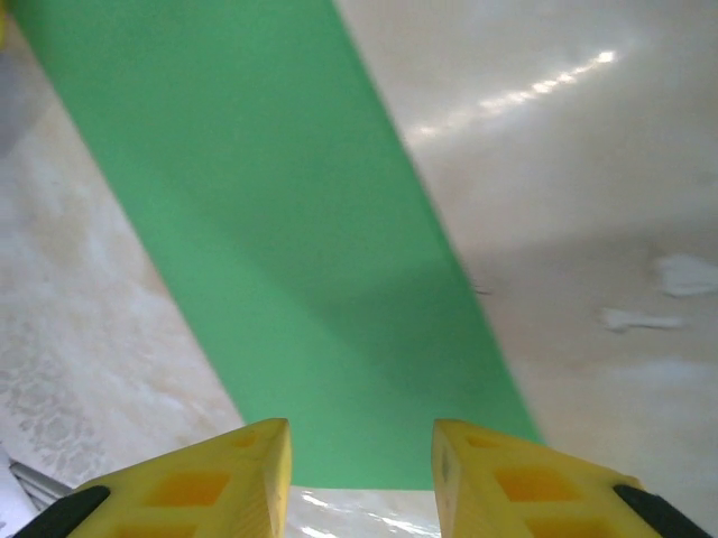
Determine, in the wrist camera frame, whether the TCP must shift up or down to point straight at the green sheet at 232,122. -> Move the hand up.
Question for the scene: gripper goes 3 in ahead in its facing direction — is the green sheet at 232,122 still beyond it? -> No.
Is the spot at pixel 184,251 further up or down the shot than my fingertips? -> The spot at pixel 184,251 is further up in the shot.
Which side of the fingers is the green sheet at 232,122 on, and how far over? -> 1.1 in to the left, roughly.
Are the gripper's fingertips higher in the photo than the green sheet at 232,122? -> No.
